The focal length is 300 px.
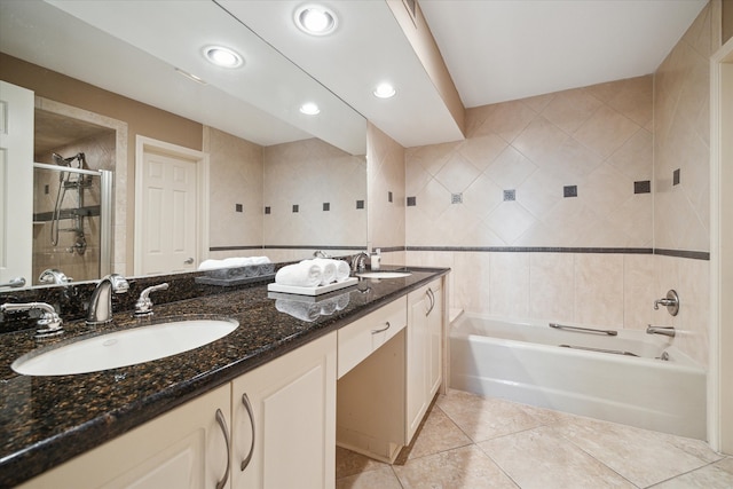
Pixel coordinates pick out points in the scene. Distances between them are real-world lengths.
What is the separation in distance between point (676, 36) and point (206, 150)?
2722mm

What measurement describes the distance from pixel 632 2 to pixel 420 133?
55.3 inches

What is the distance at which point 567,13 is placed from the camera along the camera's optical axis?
5.32ft

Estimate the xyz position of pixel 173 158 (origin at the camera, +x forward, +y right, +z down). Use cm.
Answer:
(107, -69, -31)

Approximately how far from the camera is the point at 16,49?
0.75 m

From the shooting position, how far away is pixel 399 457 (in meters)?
1.51

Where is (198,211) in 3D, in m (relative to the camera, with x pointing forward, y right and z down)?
(1.17, -0.65, -0.13)

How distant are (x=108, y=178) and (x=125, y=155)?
98mm

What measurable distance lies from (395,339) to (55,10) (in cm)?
163

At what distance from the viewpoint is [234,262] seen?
1.33 m

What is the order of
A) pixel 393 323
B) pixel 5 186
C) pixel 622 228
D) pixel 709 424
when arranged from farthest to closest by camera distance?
pixel 622 228, pixel 709 424, pixel 393 323, pixel 5 186

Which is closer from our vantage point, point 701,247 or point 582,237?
point 701,247

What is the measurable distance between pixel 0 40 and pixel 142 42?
39 cm

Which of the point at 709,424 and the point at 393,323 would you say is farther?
the point at 709,424

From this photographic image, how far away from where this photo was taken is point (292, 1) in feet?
3.68

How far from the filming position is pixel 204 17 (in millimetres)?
1154

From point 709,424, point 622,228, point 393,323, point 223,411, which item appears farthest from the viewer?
point 622,228

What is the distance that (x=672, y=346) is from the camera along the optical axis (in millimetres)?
1899

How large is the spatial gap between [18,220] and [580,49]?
280 cm

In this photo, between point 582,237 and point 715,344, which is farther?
point 582,237

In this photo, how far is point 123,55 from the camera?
0.96 meters

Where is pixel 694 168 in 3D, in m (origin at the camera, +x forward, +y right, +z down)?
(1.69, 1.84, -0.42)

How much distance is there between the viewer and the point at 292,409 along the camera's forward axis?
74cm
